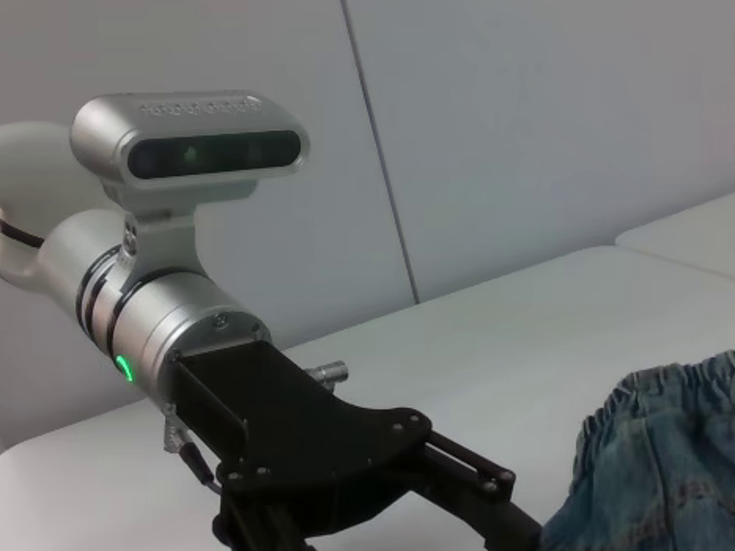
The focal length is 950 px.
depth from camera for point (x=55, y=408)
859 mm

Range to point (x=683, y=48)?
944 mm

i need the depth for point (x=413, y=315)
890 mm

What is the true 3D distance from point (x=389, y=85) to point (x=55, y=408)?
421 mm

